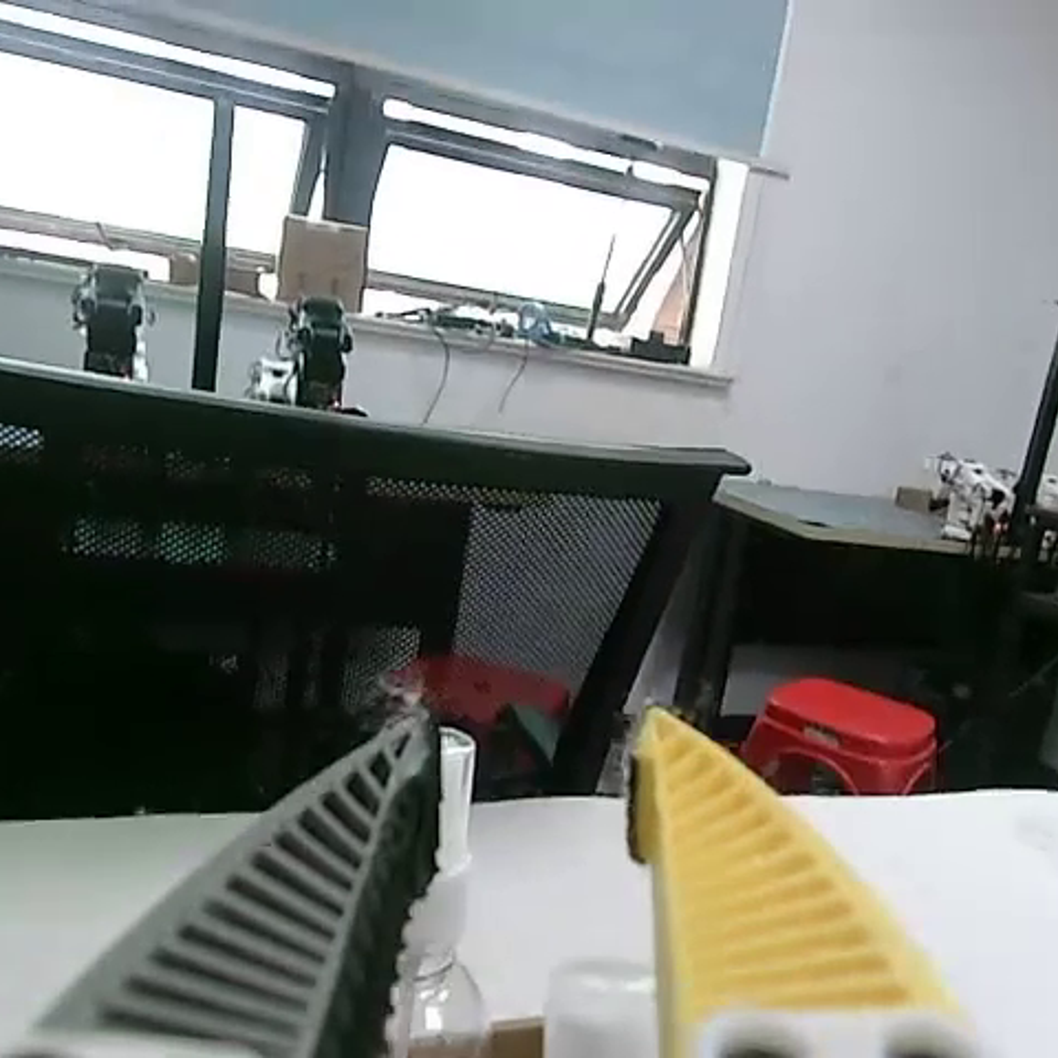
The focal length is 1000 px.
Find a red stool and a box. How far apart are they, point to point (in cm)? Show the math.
Red stool: pixel (829, 737), depth ≈ 158.8 cm
Box: pixel (320, 254), depth ≈ 181.5 cm
Gap across the image ≈ 118.0 cm
Depth gap = 181.5 - 158.8 = 22.7 cm
Total distance = √(gap across the image² + depth gap²) = √(118.0² + 22.7²) = 120.2 cm
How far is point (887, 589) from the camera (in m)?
2.16
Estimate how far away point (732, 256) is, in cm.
216.3
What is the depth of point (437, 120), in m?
2.00
